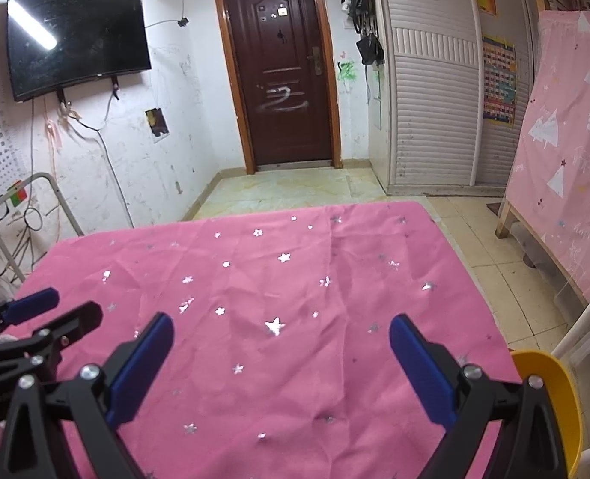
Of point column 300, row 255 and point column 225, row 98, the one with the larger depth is point column 225, row 98.
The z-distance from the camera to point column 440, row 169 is 1692 mm.
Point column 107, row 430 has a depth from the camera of 39 mm.
